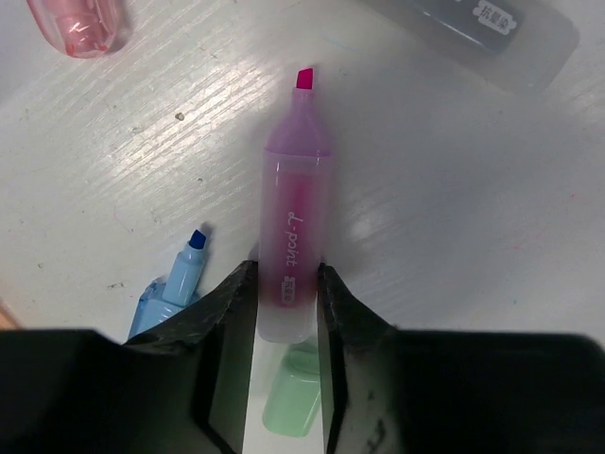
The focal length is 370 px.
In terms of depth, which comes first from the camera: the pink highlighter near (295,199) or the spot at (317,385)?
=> pink highlighter near (295,199)
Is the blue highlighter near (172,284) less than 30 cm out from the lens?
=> yes
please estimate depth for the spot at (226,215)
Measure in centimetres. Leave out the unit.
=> 14.1
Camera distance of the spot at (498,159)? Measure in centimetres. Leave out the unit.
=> 13.2
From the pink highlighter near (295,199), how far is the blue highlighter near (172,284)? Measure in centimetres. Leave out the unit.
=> 6.0
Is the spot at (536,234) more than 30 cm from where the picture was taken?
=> no
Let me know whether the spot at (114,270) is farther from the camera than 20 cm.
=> no
